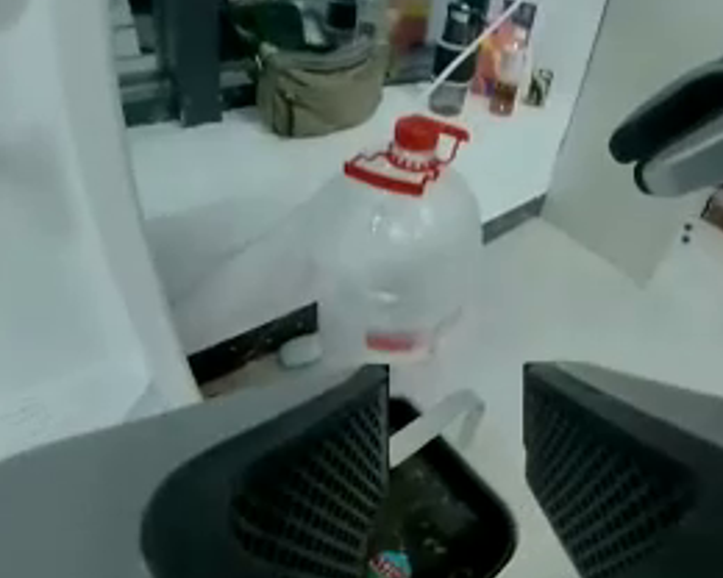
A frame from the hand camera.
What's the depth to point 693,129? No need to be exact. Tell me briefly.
The image puts point 693,129 at a depth of 172 millimetres.
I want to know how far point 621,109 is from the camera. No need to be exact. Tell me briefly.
The z-distance from the camera to point 621,109 is 911 millimetres.
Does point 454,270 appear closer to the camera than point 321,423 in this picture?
no
